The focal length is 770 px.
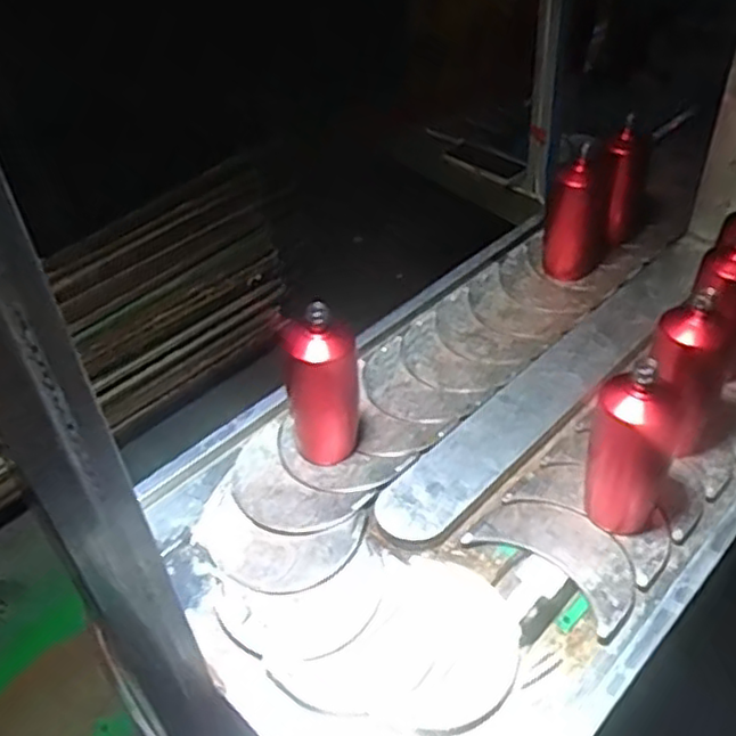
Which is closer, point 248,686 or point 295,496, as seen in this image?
point 248,686

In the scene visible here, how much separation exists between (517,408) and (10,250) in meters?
0.701

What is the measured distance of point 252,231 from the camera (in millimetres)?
1796

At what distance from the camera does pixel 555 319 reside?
1.098 metres

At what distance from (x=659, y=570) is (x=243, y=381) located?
131.5 centimetres

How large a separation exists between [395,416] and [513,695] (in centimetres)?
37.1

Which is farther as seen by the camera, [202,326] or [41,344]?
[202,326]

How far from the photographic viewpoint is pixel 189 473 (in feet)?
3.000

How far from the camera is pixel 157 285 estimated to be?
1.644 meters

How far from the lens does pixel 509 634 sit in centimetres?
76.0

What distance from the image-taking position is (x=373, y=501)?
2.844 ft

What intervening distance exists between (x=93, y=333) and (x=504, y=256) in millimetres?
834

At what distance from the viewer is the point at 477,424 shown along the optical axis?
94.5cm

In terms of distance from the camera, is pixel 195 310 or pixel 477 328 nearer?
pixel 477 328

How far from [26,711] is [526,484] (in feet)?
3.375

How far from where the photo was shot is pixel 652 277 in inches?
45.63

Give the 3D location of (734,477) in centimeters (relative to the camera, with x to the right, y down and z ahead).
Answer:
(41.8, 12.5, 88.0)

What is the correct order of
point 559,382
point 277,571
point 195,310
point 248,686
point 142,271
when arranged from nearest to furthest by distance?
point 248,686 → point 277,571 → point 559,382 → point 142,271 → point 195,310

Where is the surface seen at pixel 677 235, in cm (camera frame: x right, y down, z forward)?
(49.8, -21.4, 124.2)

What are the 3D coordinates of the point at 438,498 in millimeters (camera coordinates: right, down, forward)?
(78, 145, 860)

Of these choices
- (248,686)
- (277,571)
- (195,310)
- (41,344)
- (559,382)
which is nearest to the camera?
(41,344)

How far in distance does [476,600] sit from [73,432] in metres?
0.477

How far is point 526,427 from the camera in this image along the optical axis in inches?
37.07
